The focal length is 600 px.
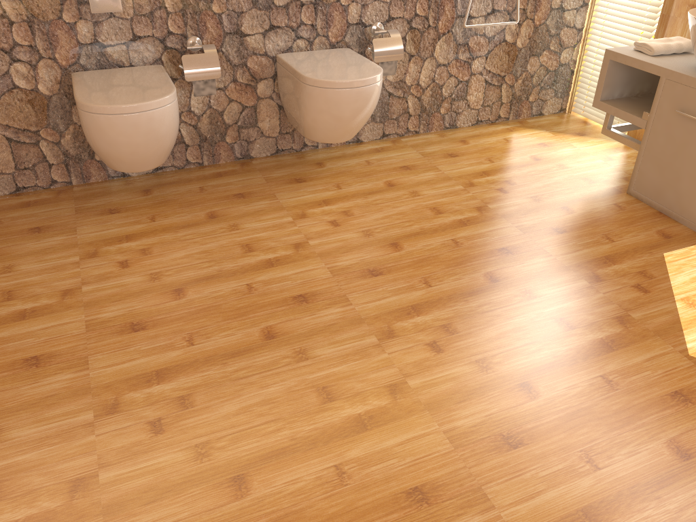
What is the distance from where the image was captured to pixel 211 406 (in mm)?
1636

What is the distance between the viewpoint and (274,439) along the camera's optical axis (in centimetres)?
154

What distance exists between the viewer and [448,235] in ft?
7.96

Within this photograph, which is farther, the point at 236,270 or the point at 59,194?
the point at 59,194

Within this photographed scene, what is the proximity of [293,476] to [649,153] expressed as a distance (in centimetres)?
209

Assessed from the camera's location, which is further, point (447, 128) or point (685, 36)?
point (447, 128)

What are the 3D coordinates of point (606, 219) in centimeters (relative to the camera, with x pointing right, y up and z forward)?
(110, 18, 256)

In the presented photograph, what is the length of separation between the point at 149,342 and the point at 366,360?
67 centimetres

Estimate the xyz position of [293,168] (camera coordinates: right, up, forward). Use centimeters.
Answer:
(-26, 45, 295)

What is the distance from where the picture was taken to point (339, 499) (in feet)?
4.59

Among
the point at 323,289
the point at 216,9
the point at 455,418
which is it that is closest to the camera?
the point at 455,418

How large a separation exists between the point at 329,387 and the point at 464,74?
2.16m

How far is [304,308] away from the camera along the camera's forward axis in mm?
2009

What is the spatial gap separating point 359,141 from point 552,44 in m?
1.24

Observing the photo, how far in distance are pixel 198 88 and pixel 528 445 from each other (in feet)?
6.39

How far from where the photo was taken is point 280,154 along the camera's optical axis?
3.06m

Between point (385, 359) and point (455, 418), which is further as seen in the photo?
point (385, 359)

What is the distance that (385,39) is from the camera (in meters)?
2.83

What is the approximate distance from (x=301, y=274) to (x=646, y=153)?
5.31 feet

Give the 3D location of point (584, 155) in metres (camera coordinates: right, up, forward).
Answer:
(1.23, 0.55, 3.14)

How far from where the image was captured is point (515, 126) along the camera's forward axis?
3486mm

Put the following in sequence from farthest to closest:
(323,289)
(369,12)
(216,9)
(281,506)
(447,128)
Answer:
1. (447,128)
2. (369,12)
3. (216,9)
4. (323,289)
5. (281,506)

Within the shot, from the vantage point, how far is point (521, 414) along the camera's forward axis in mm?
1627
